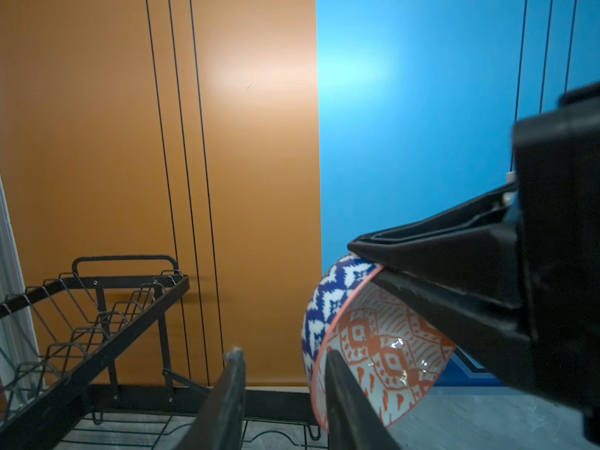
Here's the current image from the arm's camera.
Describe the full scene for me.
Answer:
A patterned bowl, blue and white outside and orange-red and white inside, is tilted in the grip of a large black gripper on the right. A black wire rack stands on the left and runs along the bottom, with two dark blurry fingertips in the foreground. Behind it all are smooth orange and blue panels with thin dark vertical lines.
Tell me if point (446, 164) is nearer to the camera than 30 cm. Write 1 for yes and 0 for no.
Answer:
0
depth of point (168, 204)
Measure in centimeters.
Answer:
45.1
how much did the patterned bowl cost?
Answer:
Can't tell its price from a photo.
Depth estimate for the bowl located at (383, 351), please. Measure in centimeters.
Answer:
17.7
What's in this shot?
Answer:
A black gripper is holding a patterned bowl by its rim, near a black wire rack and in front of orange and blue panels.
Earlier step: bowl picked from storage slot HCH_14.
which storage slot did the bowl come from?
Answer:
Slot HCH_14
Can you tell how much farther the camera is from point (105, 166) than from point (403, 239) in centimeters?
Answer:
31.5
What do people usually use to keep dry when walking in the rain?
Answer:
An umbrella or raincoat
